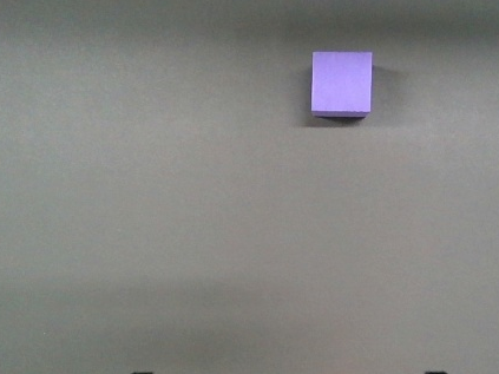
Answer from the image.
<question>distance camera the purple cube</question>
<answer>~47.6 centimeters.</answer>
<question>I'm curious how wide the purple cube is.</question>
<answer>~6.0 centimeters.</answer>
